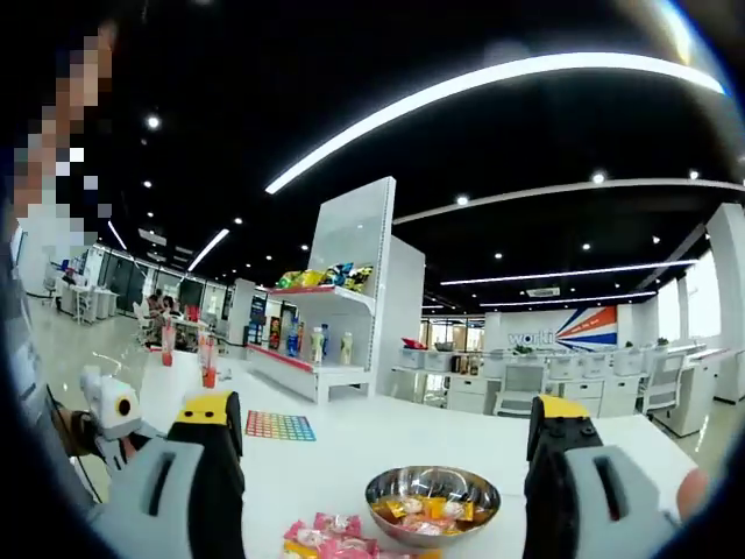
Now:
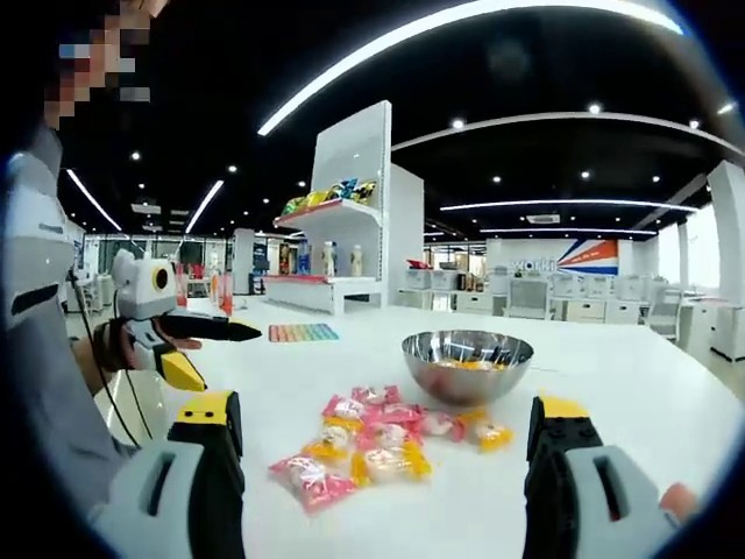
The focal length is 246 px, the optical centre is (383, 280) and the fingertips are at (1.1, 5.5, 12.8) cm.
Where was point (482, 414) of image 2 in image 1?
[437, 558]
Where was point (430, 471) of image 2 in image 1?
out of view
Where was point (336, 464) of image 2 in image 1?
out of view
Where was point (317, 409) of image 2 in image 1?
[280, 529]
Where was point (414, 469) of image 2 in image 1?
out of view
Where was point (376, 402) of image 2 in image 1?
[337, 531]
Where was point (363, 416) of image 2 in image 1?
[322, 545]
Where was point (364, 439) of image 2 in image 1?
out of view
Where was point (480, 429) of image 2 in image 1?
out of view
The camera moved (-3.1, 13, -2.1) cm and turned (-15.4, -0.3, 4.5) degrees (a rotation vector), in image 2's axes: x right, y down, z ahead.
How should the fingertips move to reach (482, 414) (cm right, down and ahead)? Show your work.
Same point in image 1: (437, 558)
Lens distortion: too large to triangulate
Depth by eye ≈ 26.6 cm
Right of the camera ≈ 12.9 cm
Down from the camera ≈ 17.4 cm
Offset = (right, down, depth) - fingertips = (12.9, 17.4, 26.6) - (1.1, 5.5, 12.8) = (11.8, 11.9, 13.8) cm
If I closed now, would that point be between the fingertips? no
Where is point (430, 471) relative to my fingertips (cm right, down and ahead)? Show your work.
Same point in image 1: out of view, so can't triangulate
Depth by eye ≈ 17.6 cm
Right of the camera ≈ 4.4 cm
Down from the camera ≈ 17.8 cm
Offset = (right, down, depth) - fingertips = (4.4, 17.8, 17.6) - (1.1, 5.5, 12.8) = (3.3, 12.3, 4.8) cm
If I closed now, would that point be between the fingertips? no
